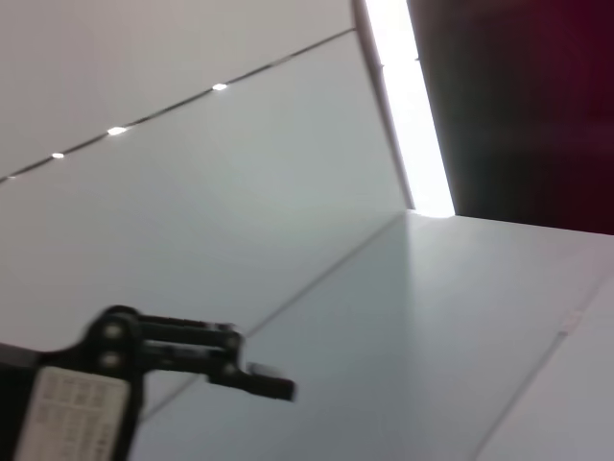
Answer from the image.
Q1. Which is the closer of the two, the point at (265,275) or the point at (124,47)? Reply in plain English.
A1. The nearer one is the point at (124,47).

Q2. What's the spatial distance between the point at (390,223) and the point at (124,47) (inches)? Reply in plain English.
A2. Roughly 22.8 inches in a straight line.

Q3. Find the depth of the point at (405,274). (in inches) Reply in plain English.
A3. Roughly 37.8 inches.

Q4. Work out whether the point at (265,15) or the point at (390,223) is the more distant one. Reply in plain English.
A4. The point at (390,223) is the more distant one.

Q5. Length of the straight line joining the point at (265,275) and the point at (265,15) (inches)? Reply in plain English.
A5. It comes to 15.1 inches.

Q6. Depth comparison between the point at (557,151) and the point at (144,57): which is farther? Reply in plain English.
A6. Probably the point at (557,151).

